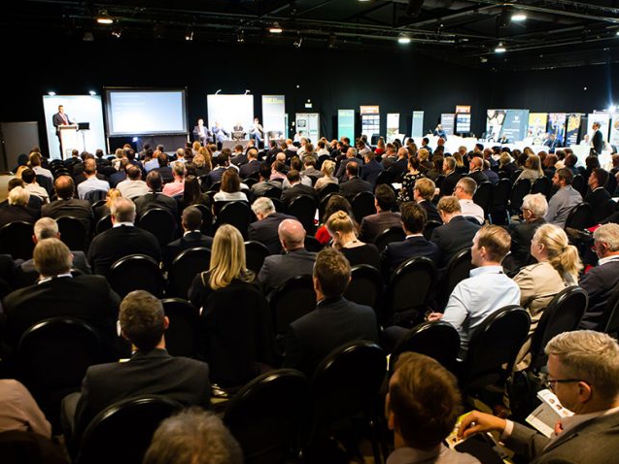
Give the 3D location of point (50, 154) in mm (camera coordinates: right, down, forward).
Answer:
(-9152, -2728, 17627)

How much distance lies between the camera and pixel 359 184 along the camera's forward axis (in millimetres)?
8070

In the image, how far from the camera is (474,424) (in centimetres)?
204

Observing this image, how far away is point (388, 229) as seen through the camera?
5.09 metres

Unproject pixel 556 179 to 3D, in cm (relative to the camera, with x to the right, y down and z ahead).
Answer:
(363, -78, 712)

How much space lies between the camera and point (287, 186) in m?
8.32

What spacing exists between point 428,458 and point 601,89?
72.1 feet

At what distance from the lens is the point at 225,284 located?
3171 millimetres

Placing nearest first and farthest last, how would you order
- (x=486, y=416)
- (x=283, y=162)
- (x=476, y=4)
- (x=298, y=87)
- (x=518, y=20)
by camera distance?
(x=486, y=416) < (x=283, y=162) < (x=476, y=4) < (x=518, y=20) < (x=298, y=87)

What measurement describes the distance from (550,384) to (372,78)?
2176cm

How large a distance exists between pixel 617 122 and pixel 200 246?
18.2 metres

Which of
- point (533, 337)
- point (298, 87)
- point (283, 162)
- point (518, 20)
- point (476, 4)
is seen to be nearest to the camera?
point (533, 337)

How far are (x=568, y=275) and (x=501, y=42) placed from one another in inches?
762

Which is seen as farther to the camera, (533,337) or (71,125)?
(71,125)

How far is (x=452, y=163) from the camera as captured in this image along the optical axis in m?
9.24

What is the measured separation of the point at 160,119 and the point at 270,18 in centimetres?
628

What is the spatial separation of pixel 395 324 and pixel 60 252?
8.55ft

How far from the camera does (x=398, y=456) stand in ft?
5.06

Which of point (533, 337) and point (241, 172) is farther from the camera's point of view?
point (241, 172)

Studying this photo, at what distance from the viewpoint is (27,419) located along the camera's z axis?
2074 mm

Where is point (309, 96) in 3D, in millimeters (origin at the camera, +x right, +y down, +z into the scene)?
(4, -5993, 21711)

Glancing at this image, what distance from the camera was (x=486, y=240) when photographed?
3.25m
